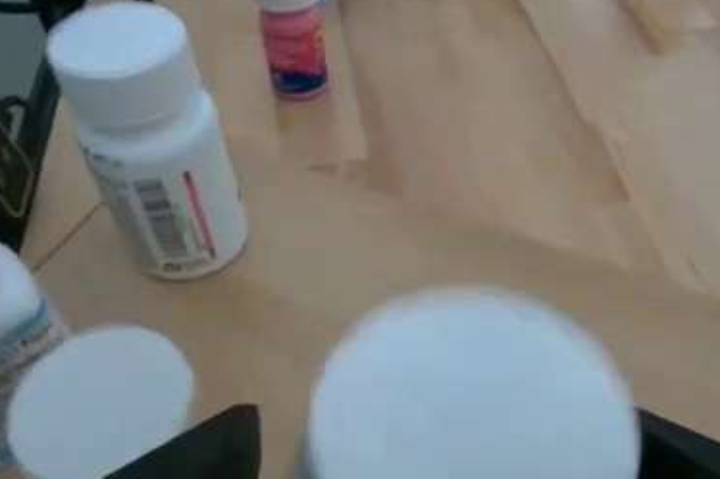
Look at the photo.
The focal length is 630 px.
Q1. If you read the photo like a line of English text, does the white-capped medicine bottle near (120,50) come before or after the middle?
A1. before

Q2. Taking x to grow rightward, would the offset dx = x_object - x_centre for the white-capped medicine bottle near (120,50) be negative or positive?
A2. negative

